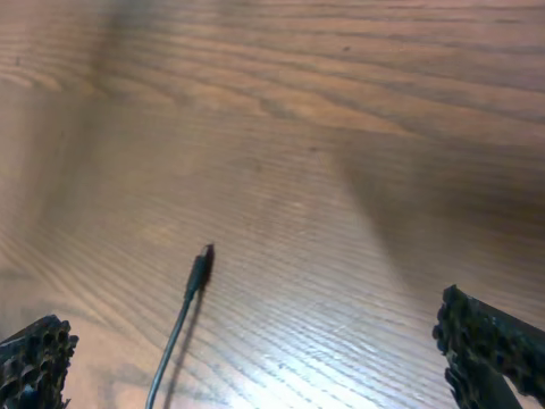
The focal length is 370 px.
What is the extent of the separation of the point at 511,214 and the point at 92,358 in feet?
0.94

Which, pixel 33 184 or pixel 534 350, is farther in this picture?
pixel 33 184

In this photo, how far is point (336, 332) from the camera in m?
0.20

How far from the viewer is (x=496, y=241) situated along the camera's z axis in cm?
18.3

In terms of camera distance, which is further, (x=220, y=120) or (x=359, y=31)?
(x=220, y=120)

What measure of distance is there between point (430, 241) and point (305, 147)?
0.295ft

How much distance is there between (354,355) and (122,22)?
1.147ft

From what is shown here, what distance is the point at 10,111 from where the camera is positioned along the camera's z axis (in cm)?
39.7

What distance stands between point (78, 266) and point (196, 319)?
0.13m

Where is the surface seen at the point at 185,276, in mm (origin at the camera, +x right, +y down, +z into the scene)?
(-60, 50, 250)

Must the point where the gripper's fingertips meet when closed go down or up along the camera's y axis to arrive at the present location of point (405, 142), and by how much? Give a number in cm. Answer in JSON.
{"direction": "up", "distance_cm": 6.9}

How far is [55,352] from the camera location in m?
0.08

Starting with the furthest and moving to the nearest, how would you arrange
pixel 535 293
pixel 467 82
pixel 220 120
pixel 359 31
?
pixel 220 120
pixel 359 31
pixel 467 82
pixel 535 293

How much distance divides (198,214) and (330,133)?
10.5cm

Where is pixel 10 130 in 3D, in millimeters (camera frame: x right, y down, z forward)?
(-296, -84, 389)

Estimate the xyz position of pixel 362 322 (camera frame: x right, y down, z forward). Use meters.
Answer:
(0.047, 0.062, 0.198)

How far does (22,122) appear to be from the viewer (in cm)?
38.3

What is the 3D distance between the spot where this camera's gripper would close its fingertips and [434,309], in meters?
0.13

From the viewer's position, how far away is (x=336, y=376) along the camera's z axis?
0.20 m

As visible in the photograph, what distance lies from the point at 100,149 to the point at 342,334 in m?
0.25

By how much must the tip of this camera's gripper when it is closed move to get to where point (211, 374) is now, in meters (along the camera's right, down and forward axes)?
(-0.029, 0.071, 0.132)

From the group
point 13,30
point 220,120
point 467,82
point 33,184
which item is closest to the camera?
point 467,82

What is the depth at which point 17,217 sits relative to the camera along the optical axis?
1.144 feet

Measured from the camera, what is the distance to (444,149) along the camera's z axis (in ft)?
0.66

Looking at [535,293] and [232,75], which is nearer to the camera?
[535,293]

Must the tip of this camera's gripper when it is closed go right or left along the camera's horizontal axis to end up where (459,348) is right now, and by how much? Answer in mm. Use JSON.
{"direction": "right", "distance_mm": 50}

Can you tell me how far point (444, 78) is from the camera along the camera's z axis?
20.9cm
